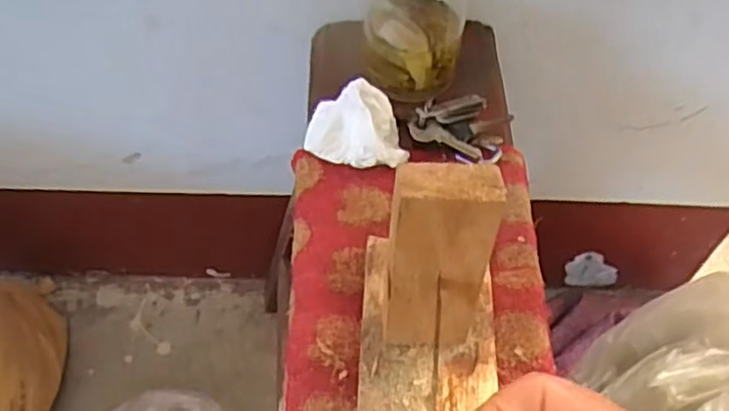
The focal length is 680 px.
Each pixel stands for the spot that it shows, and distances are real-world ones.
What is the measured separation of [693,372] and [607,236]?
0.244 meters

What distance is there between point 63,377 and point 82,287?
0.124 m

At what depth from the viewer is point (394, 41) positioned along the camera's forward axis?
456 millimetres

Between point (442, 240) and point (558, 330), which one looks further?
point (558, 330)

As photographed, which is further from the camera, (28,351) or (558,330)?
(558,330)

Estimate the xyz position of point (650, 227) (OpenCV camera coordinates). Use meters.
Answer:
(0.334, 0.025, 0.799)

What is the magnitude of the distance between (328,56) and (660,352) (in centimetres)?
42.1

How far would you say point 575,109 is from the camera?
2.081 feet

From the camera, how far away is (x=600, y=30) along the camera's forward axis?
0.562m

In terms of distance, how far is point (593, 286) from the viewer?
0.891 metres

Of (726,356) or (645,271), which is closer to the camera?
(726,356)

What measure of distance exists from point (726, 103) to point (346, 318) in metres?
0.439

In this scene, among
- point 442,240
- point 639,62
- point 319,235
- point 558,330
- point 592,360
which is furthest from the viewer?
point 558,330

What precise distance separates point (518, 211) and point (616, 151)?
0.298 metres

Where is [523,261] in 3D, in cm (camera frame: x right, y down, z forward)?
(9.5, 3.3, 40.9)

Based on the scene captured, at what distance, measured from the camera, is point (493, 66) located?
1.691ft

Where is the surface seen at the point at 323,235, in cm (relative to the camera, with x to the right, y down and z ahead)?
(-2.5, 1.9, 42.0)

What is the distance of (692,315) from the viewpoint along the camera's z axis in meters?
0.655

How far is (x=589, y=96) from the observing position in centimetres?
62.1

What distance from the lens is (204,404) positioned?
2.272 ft

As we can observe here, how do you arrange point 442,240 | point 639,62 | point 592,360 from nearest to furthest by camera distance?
point 442,240
point 639,62
point 592,360

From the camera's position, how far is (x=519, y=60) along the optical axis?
1.888 ft

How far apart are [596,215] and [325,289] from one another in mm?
485
